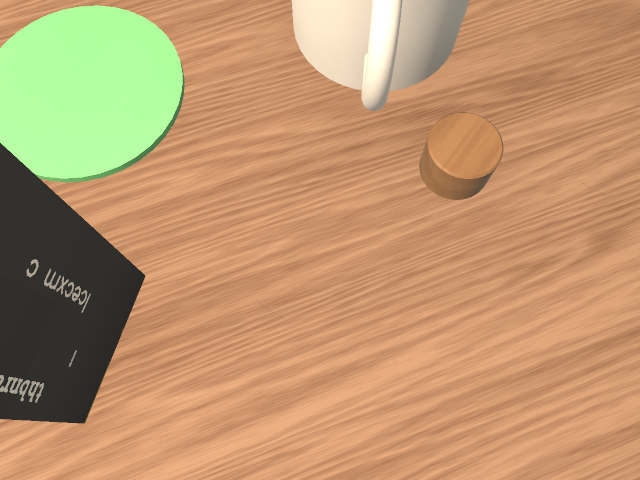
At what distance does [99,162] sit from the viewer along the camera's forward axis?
9.74 inches

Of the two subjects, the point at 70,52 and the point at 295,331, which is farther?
the point at 70,52

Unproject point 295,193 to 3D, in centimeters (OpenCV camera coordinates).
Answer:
(-1.1, -2.1, 24.7)

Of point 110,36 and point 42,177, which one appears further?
point 110,36

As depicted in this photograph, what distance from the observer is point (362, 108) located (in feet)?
0.857

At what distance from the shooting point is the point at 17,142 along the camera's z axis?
0.823 ft

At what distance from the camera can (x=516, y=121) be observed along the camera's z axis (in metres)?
0.259

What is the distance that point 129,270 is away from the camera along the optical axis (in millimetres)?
216

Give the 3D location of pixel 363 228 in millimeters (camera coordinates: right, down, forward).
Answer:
(19, -5, 241)

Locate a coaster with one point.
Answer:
(87, 92)

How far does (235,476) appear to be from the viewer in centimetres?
20.8

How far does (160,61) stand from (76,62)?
0.132 ft

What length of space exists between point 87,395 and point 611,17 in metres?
0.299

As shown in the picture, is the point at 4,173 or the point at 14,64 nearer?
the point at 4,173

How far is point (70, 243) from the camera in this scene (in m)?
0.169

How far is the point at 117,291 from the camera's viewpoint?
210 mm

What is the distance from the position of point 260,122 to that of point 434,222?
93 millimetres

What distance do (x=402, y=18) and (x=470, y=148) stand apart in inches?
2.31
